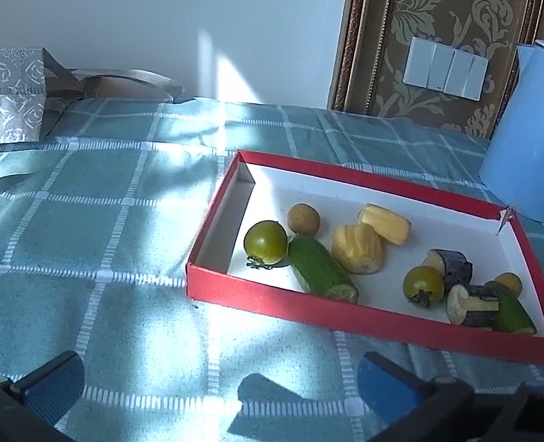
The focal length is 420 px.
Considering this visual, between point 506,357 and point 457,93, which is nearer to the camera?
point 506,357

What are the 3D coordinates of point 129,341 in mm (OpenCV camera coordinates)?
(-96, 81, 262)

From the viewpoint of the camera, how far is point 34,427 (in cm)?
6.4

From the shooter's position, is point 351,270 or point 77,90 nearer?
point 351,270

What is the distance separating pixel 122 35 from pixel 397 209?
0.58m

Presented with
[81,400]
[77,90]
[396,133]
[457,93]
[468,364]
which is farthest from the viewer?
[457,93]

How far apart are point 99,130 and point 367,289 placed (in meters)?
0.38

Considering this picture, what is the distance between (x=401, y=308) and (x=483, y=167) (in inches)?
13.98

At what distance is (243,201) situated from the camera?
1.351 feet

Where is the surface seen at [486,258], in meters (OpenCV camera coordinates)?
(0.228, 0.036, 0.398)

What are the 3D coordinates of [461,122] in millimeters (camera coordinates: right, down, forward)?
(387, -202, 768)

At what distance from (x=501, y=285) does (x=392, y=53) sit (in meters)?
0.50

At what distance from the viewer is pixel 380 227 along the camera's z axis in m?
0.36

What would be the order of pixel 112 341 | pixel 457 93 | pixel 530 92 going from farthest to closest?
1. pixel 457 93
2. pixel 530 92
3. pixel 112 341

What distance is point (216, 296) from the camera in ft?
0.96

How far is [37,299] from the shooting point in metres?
0.27

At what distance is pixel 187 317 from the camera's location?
11.24 inches

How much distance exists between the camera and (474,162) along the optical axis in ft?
1.99

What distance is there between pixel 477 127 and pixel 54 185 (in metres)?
0.78

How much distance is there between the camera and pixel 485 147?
2.202 feet

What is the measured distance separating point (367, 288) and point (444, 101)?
0.56 meters

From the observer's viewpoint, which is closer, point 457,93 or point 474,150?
point 474,150

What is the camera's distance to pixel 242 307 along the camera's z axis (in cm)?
29.6
